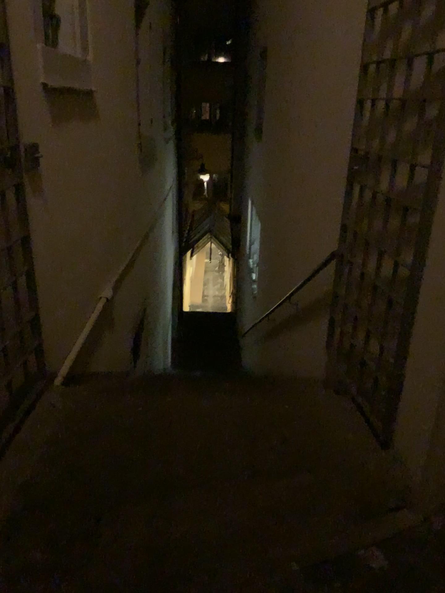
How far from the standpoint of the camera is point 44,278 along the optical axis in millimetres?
2545

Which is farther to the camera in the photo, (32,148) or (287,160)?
(287,160)

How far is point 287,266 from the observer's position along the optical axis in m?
4.50

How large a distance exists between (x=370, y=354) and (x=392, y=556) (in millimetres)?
952

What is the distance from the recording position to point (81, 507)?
5.68 feet

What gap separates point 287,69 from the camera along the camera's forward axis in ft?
15.3

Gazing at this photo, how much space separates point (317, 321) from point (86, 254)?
1.94 m

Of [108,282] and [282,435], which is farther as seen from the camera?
[108,282]

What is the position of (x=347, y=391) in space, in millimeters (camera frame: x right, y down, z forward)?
(659, 531, 2574)

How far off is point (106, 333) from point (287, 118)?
2.56m

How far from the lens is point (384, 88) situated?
7.34ft

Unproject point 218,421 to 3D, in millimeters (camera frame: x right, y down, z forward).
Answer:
(-17, 593, 2219)

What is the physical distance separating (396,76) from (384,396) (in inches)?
55.0

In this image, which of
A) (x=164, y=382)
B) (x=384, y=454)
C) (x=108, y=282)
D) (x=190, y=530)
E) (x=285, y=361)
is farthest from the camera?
(x=285, y=361)

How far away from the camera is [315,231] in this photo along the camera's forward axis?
4.09 metres

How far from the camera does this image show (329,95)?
141 inches

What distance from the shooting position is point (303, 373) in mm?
4133

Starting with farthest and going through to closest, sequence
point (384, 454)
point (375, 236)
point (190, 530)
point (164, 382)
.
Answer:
point (164, 382)
point (375, 236)
point (384, 454)
point (190, 530)

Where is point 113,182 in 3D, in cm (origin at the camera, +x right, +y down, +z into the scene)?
(-89, -88, 404)

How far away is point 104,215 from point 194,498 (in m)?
2.55

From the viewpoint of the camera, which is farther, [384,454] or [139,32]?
[139,32]

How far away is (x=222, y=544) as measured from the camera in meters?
1.61

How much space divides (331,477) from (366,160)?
1.55 metres
